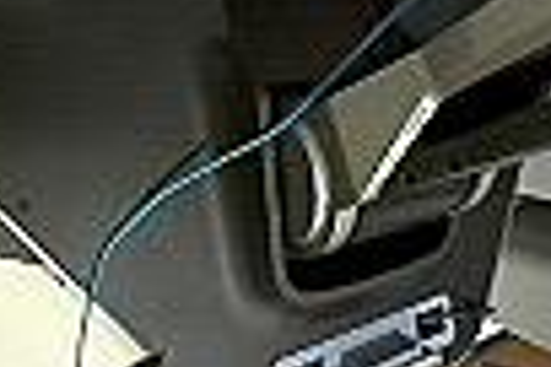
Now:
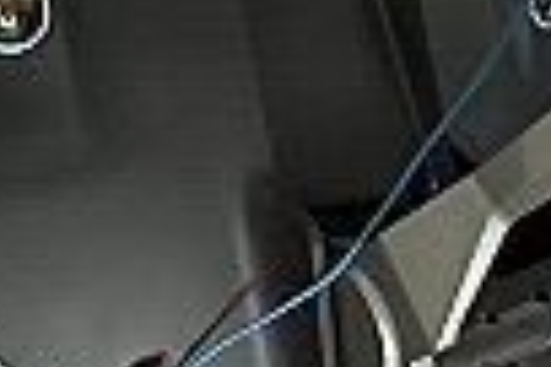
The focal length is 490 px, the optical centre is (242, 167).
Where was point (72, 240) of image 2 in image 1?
[40, 85]
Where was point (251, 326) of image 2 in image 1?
[204, 168]
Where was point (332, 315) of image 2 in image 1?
[276, 166]
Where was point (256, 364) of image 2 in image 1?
[208, 208]
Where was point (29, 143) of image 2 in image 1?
out of view
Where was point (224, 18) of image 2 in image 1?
out of view
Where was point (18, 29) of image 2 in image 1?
out of view
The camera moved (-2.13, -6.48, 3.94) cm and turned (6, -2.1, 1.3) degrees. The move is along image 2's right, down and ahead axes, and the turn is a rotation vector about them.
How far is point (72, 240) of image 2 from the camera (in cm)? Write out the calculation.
In image 1: (40, 85)
Lens distortion: small
Corrected for the turn = (40, 85) rotated by (-6, 2.1, -1.3) degrees = (62, 142)
Shift in y = 142 - 240 = -98 px
Pixels from centre = 142 - 167 = -25 px
Depth = (focal length × move down - pixels from centre × move ahead) / shift = (490 × (-6.48) - (-25) × 3.94) / (-98) = (-3175.2 - (-98.5)) / (-98) = -3076.7 / (-98) = 31.4 cm
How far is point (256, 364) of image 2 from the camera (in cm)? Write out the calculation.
In image 1: (208, 208)
Lens distortion: small
Corrected for the turn = (208, 208) rotated by (-6, 2.1, -1.3) degrees = (227, 261)
Shift in y = 261 - 364 = -103 px
Pixels from centre = 261 - 167 = 94 px
Depth = (focal length × move down - pixels from centre × move ahead) / shift = (490 × (-6.48) - 94 × 3.94) / (-103) = (-3175.2 - 370.36) / (-103) = -3545.56 / (-103) = 34.4 cm
